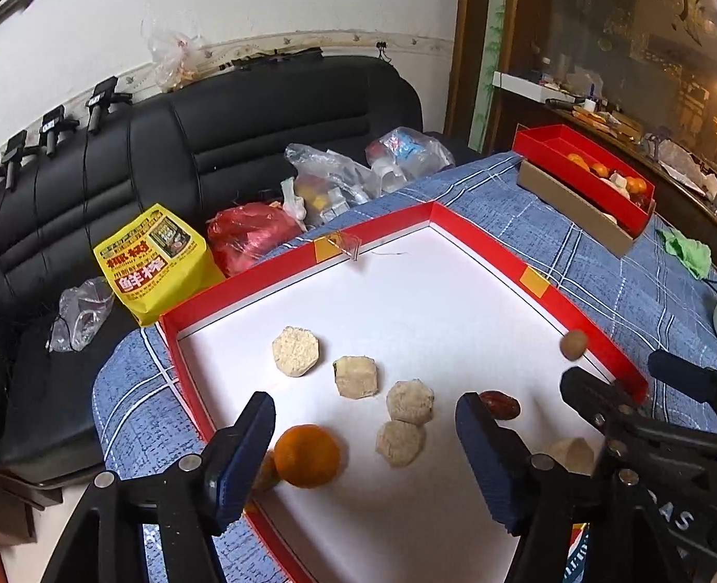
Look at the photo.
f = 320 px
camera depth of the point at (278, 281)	0.233 metres
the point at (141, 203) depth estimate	0.769 metres
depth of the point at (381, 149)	0.917 metres
